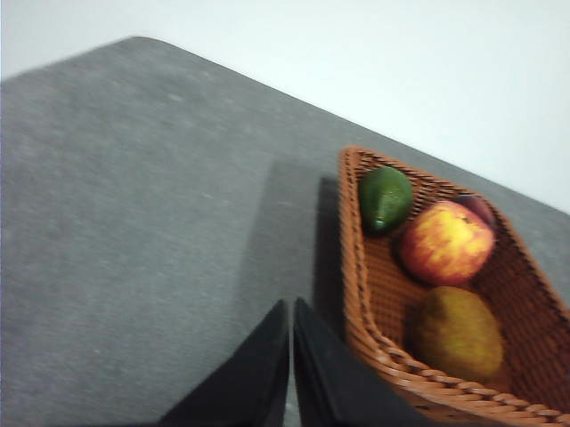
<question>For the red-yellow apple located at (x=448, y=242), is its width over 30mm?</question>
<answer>yes</answer>
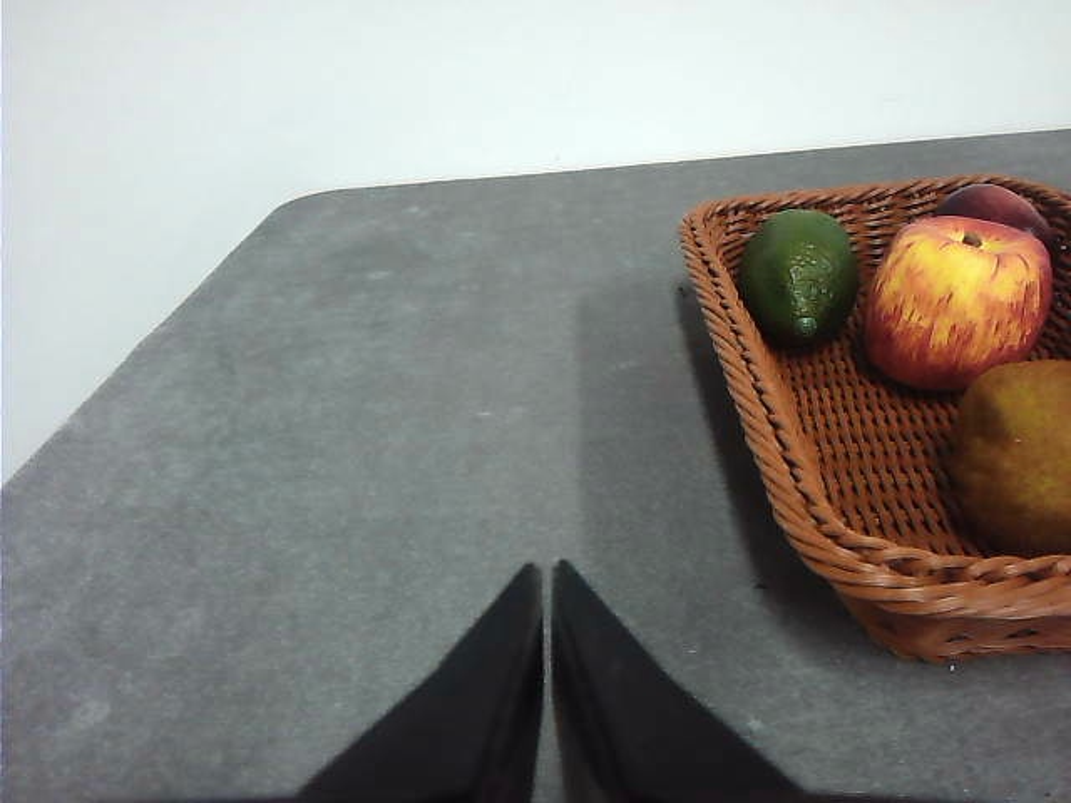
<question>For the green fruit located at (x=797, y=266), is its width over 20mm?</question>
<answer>yes</answer>
